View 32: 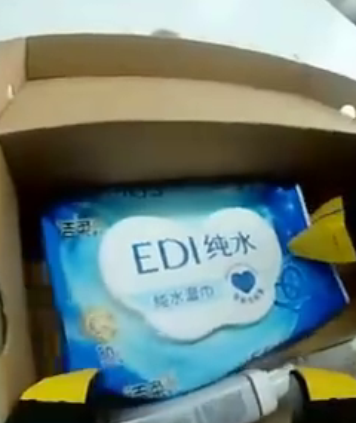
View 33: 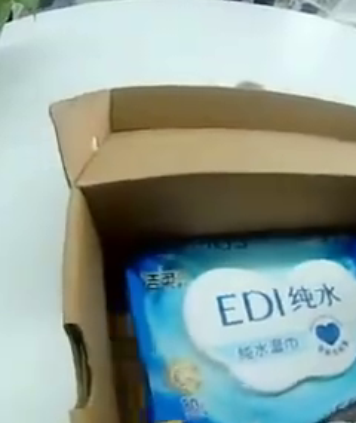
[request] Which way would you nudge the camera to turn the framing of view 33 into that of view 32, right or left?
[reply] right
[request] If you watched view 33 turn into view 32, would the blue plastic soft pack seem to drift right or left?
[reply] left
